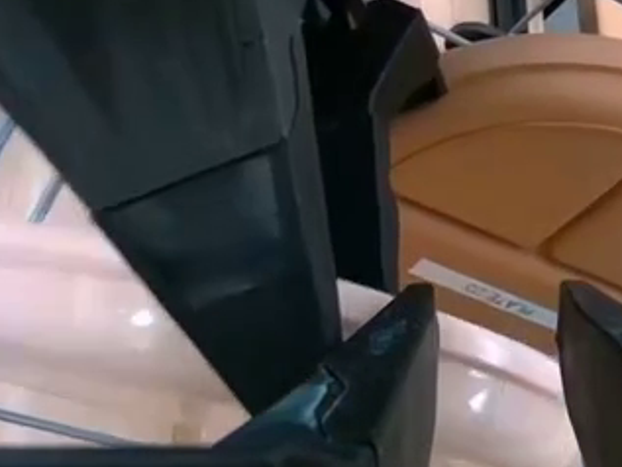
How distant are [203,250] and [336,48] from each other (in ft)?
0.234

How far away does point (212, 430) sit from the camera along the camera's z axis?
13.55 inches

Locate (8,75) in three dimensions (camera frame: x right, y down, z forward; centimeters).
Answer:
(-3.7, -2.0, 8.7)

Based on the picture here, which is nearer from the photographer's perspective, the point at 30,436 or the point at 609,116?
the point at 609,116

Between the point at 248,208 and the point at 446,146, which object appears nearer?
the point at 248,208

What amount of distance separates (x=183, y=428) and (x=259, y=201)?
0.915 ft

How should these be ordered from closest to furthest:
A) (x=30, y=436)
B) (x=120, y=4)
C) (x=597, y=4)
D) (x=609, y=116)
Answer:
1. (x=120, y=4)
2. (x=609, y=116)
3. (x=30, y=436)
4. (x=597, y=4)

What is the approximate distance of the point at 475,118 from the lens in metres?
0.164

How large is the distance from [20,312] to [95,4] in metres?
0.060

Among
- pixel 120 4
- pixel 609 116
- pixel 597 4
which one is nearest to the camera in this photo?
pixel 120 4

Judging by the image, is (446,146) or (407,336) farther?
(446,146)

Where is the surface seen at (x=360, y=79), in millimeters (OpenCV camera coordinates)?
(10, -32, 134)

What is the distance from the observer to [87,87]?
8.6 cm

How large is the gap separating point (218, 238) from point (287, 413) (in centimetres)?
3.0

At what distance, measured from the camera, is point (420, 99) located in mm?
166

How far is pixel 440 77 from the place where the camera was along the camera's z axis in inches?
6.35

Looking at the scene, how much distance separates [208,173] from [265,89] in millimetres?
13

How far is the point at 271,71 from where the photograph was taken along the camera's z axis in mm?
82

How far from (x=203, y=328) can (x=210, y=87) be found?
3.3cm

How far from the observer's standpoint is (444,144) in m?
0.172

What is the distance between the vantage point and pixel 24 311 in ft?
0.393

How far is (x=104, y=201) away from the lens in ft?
0.298

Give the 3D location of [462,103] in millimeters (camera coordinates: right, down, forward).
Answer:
(39, -34, 163)
